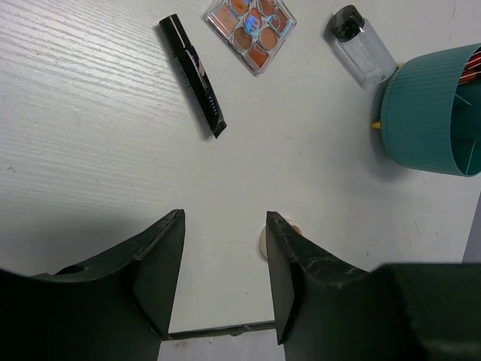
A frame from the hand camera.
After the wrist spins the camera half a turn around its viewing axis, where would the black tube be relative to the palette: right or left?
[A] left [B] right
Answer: [B]
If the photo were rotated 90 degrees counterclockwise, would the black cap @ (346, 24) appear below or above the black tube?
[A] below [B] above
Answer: [B]
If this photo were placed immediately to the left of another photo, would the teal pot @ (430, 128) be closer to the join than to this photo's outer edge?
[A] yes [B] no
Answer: [A]
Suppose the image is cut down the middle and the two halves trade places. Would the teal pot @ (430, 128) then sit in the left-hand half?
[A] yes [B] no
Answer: [A]
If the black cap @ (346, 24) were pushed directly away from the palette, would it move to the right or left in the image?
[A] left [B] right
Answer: [B]
